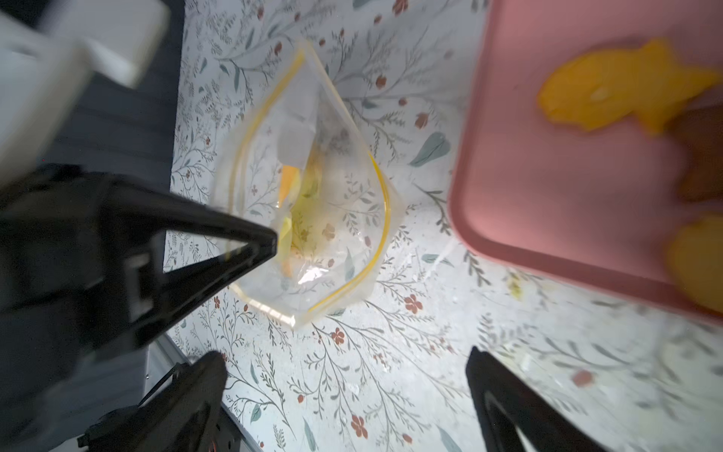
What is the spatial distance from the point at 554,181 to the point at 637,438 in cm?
12.8

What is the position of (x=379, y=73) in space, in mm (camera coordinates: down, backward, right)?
(-125, -227, 26)

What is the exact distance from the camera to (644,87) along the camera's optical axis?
12.2 cm

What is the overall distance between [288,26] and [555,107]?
0.983ft

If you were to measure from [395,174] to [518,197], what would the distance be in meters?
0.090

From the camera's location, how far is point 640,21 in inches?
5.21

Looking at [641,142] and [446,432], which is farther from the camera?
[446,432]

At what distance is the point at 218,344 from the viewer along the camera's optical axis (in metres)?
0.382

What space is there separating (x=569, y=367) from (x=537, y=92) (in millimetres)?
152

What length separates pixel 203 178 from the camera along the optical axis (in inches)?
17.09

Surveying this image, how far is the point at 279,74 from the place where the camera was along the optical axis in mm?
314

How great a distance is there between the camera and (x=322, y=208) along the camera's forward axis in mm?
264

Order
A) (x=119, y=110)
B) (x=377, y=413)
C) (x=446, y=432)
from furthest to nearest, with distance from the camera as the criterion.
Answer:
(x=119, y=110) → (x=377, y=413) → (x=446, y=432)

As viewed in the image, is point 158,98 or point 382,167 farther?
point 158,98

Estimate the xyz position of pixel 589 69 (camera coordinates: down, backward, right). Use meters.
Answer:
(-0.073, -0.130, 0.123)

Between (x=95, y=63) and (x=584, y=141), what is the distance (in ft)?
0.733

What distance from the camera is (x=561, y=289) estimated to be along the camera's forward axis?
5.79 inches

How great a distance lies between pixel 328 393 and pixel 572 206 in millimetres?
246

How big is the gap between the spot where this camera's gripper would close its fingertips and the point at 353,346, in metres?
0.150

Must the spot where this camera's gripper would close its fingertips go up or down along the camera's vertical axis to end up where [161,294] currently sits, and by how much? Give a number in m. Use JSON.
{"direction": "up", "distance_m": 0.019}

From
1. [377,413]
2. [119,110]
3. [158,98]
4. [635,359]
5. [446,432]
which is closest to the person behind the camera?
[635,359]

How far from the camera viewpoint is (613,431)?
133mm

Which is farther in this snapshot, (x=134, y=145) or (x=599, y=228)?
(x=134, y=145)

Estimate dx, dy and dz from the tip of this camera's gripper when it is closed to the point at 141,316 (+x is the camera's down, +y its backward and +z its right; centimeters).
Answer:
(-1.3, -1.4, -9.1)

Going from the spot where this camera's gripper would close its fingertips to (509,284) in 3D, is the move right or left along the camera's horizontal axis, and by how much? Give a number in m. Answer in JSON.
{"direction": "right", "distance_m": 0.102}

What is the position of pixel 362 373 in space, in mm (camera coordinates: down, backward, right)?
(126, -228, 10)

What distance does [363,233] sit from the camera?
0.232m
